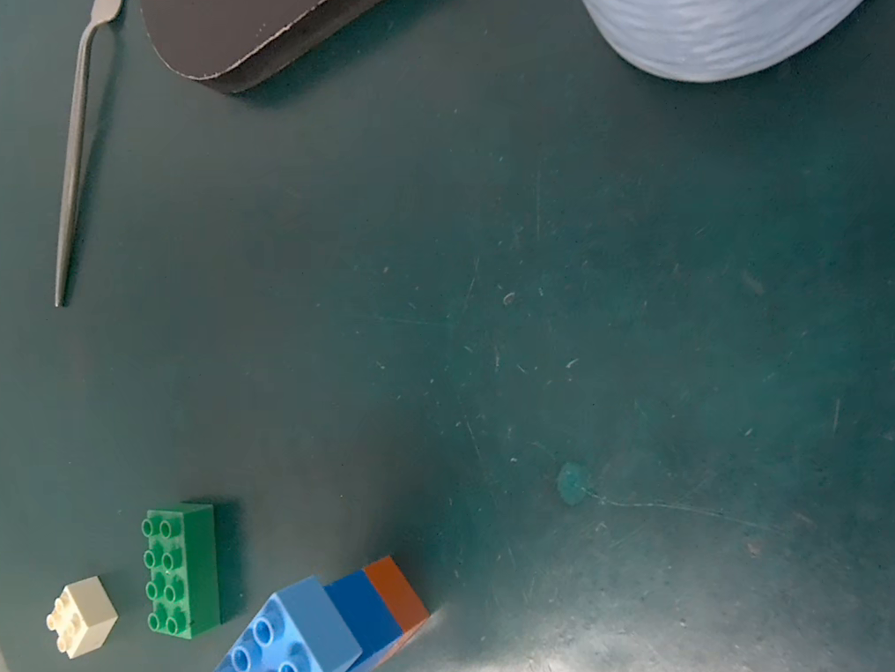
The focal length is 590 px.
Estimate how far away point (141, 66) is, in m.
0.362
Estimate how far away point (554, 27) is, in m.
0.229
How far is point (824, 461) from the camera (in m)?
0.188
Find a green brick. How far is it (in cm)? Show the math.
Location: (179, 529)
Edge pixels: (149, 573), (216, 568)
Size in pixels = √((216 − 149)² + (573 − 568)²) = 67 px
Real size ≈ 3.9 cm
Distance from the camera = focal length × real size / size in pixels = 590 × 3.9 / 67 = 34.3 cm
